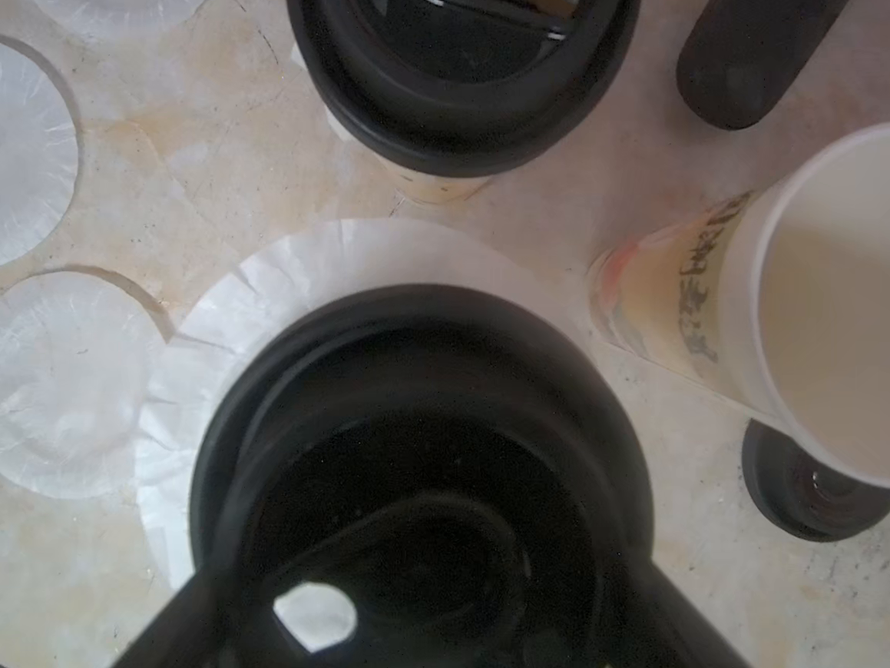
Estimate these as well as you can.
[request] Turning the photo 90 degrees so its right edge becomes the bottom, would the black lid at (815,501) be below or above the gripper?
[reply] below
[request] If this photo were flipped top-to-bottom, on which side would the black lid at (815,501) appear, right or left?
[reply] right
